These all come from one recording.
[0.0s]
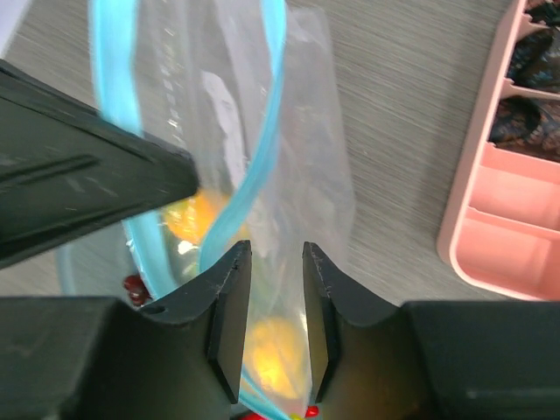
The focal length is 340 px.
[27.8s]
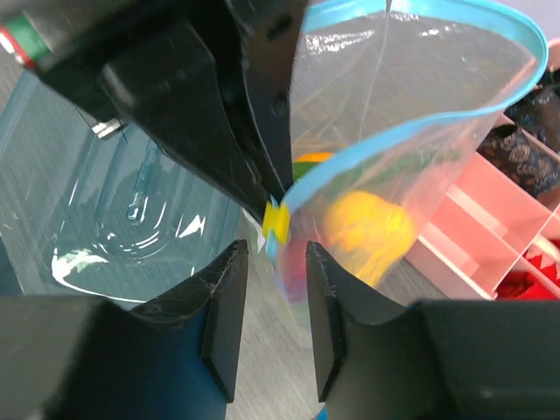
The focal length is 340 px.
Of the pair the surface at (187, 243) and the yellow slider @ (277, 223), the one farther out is the surface at (187, 243).
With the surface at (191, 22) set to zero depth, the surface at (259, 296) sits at 0.286m.
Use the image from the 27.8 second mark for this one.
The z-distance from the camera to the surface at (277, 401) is 0.337m.
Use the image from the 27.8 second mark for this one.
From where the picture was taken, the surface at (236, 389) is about 0.340m away.
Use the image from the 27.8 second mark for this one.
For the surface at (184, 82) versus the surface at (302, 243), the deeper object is the surface at (302, 243).
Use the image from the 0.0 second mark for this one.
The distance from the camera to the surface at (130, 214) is 0.125m.
